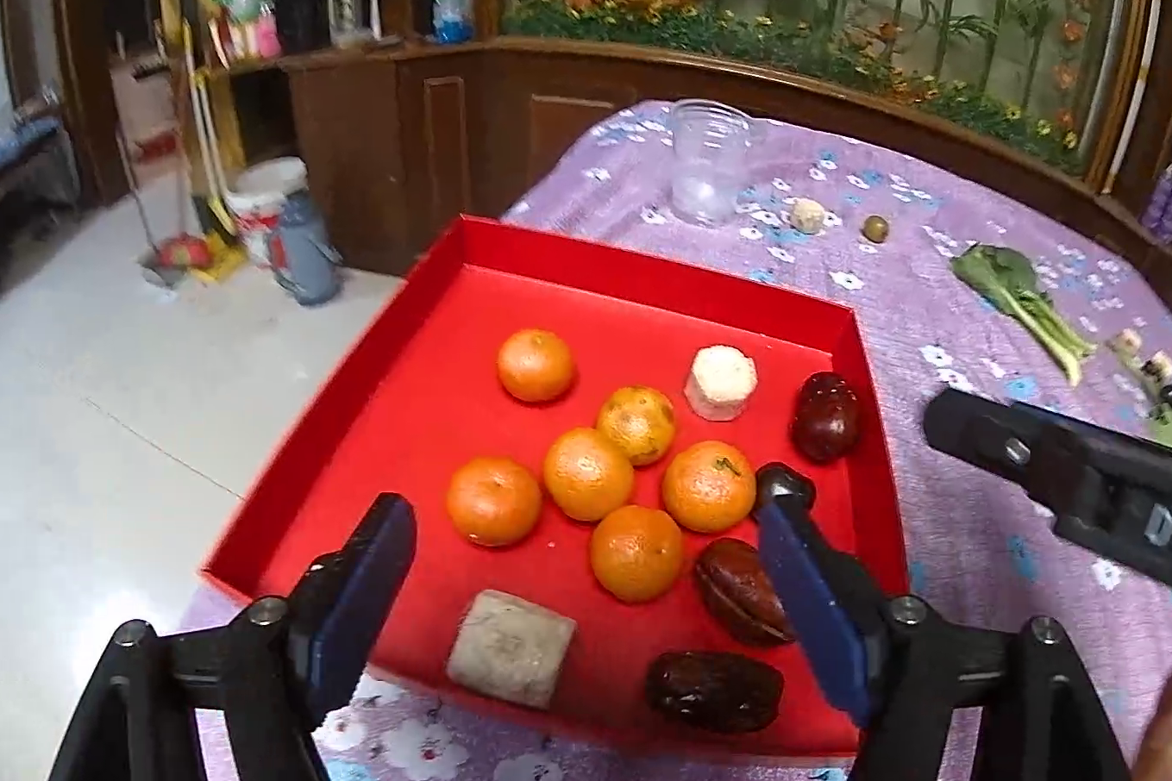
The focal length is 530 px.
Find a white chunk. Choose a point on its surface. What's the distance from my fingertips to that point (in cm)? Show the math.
Where the fingertips would meet: at (587, 494), depth ≈ 13.1 cm
White chunk: at (722, 382), depth ≈ 23.6 cm
Ahead = object depth - fingertip depth = 23.6 - 13.1 = 10.5 cm
Right of the fingertips ≈ 6.1 cm
Down from the fingertips ≈ -2.3 cm
Distance = √(ahead² + right² + down²) = √(10.5² + 6.1² + (-2.3)²) = 12.4 cm
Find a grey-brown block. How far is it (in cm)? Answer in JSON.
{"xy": [513, 649], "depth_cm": 12.8}
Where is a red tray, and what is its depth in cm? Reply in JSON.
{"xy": [642, 268], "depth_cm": 29.1}
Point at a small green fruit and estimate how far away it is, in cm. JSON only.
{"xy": [875, 227], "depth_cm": 41.4}
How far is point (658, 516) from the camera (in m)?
0.175
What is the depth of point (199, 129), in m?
1.400
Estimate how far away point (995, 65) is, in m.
0.947
